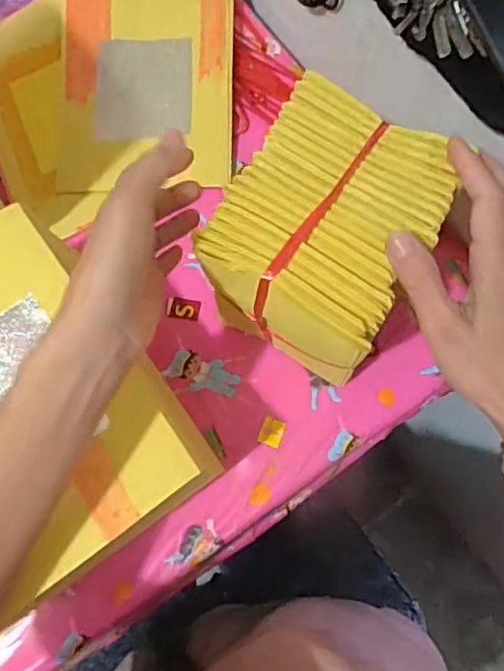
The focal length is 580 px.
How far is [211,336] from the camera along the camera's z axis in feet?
1.604

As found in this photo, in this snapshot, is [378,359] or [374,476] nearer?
[378,359]

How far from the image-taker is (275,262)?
0.328m

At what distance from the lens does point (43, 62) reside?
537 mm

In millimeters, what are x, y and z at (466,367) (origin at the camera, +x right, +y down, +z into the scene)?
(117, 17, 317)

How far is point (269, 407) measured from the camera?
0.476m

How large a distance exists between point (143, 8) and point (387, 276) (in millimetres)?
397

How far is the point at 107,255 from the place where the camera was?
28.1 centimetres

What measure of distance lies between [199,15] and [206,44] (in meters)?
0.032

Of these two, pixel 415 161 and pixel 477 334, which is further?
pixel 415 161

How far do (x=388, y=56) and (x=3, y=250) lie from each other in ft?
1.072

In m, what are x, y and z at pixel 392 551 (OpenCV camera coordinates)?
(0.271, 0.413, 1.140)

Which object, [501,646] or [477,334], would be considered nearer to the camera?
[477,334]

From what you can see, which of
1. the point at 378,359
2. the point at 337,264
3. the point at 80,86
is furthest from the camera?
the point at 80,86

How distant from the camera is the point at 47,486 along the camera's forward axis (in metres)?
0.295

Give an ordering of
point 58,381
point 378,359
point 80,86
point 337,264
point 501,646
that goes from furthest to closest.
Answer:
1. point 501,646
2. point 80,86
3. point 378,359
4. point 337,264
5. point 58,381

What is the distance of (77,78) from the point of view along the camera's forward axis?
1.750 feet

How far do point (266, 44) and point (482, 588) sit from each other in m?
1.037

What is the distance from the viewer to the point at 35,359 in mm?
284

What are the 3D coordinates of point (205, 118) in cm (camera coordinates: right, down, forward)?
(-4.2, -19.7, 51.7)

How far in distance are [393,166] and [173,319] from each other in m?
0.230

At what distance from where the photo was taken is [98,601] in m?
0.448

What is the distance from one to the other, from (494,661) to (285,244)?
1.095 m
